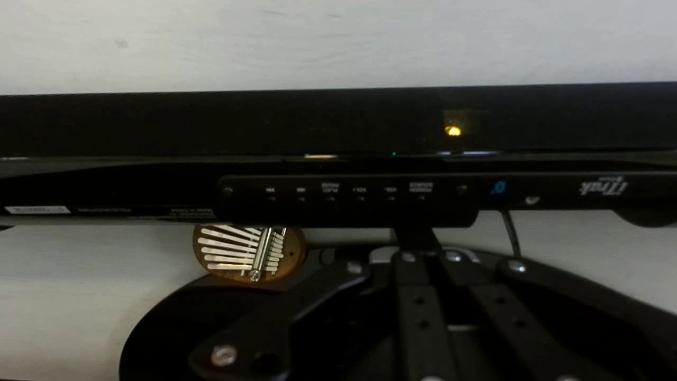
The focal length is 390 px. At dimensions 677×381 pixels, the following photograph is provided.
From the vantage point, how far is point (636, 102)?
0.601 feet

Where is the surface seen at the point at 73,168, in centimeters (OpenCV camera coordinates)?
(-12.1, -1.1, 17.5)

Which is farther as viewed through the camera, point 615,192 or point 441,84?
point 441,84

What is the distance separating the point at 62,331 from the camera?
0.288 m

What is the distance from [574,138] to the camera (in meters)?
0.167

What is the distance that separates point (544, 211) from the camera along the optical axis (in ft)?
0.817

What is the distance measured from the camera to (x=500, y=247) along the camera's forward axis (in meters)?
0.256

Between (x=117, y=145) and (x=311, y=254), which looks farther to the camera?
(x=311, y=254)

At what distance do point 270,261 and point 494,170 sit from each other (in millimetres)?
138

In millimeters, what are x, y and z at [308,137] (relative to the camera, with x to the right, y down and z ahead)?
(-15, -25, 176)

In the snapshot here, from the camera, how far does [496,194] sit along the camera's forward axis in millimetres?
165

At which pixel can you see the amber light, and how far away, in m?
[454, 131], 0.173 m

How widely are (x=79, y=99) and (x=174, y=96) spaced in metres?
0.052

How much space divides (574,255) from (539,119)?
0.407ft

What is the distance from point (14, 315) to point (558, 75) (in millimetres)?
411

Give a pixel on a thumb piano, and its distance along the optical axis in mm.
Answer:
(249, 254), 235 mm

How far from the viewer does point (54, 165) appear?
17.6 cm

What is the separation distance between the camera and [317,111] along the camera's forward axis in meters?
0.189

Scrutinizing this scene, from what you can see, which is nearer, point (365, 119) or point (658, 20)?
point (365, 119)

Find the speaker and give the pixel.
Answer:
(158, 126)
